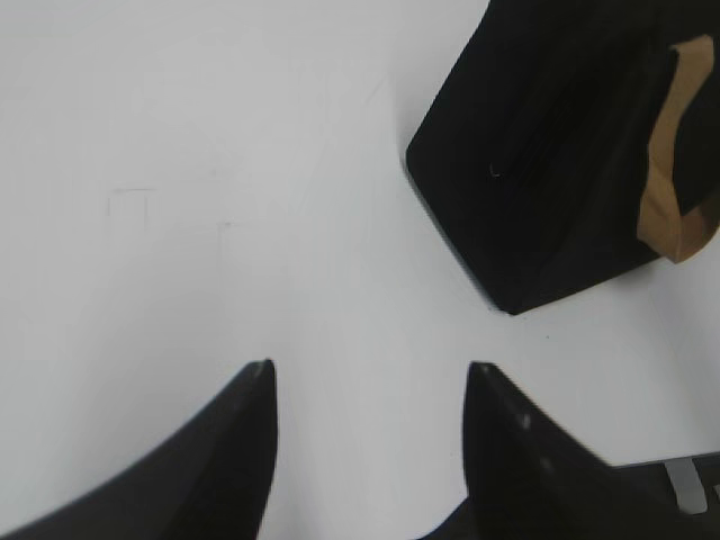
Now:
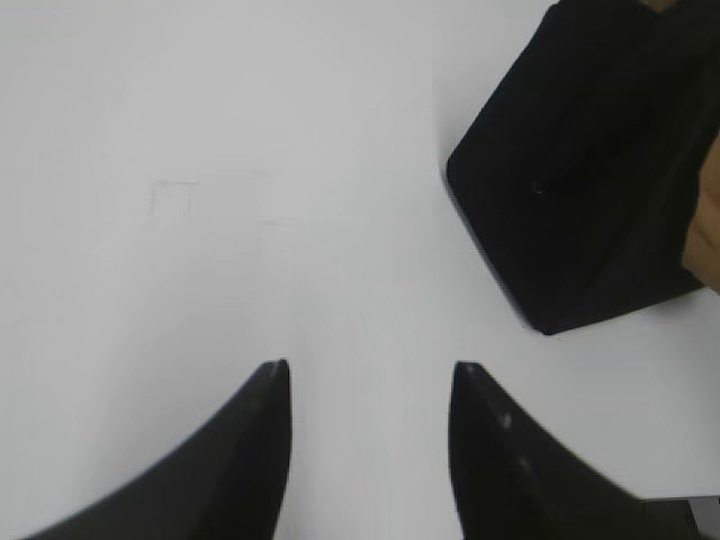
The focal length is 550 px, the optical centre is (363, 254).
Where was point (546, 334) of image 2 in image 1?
[511, 314]
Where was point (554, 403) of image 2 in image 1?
[523, 381]
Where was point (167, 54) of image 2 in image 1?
[113, 57]
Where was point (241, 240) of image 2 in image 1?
[203, 242]
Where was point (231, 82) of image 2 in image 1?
[182, 82]
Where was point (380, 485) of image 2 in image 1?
[359, 475]
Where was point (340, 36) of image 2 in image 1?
[291, 30]
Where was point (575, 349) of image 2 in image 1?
[541, 327]
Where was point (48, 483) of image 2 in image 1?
[21, 503]
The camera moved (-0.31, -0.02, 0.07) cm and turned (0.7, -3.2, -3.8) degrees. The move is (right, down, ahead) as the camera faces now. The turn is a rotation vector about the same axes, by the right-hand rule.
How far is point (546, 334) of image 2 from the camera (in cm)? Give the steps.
In image 1: (511, 314)
Lens distortion: small
Without the rotation = (511, 314) rotated by (-0.7, 3.2, 3.8) degrees = (540, 333)
Shift in x = 540 - 546 = -6 px, too small to triangulate
Depth by eye ~ 37.4 cm
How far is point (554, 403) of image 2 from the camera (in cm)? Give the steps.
In image 1: (523, 381)
Lens distortion: small
Without the rotation = (523, 381) rotated by (-0.7, 3.2, 3.8) degrees = (548, 402)
Shift in x = 548 - 554 = -6 px, too small to triangulate
Depth by eye ~ 35.3 cm
